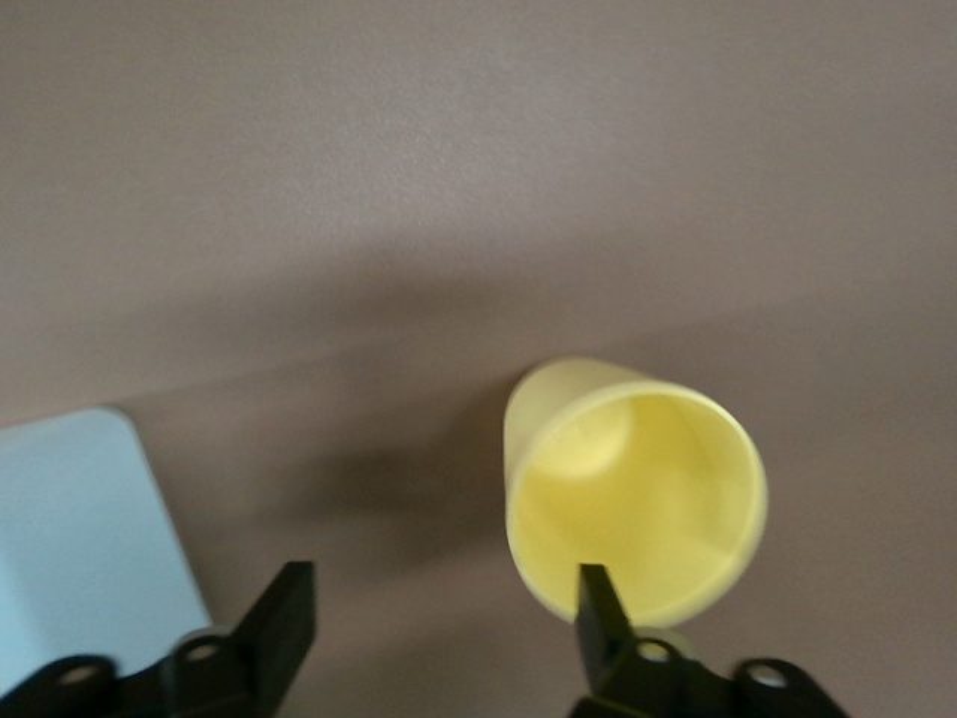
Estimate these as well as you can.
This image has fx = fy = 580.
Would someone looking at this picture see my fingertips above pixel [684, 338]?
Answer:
No.
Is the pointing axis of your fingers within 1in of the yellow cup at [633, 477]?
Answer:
No.
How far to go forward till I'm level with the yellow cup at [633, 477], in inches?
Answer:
Roughly 2.9in ahead of the tips.
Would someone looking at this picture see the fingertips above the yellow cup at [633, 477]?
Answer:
No.
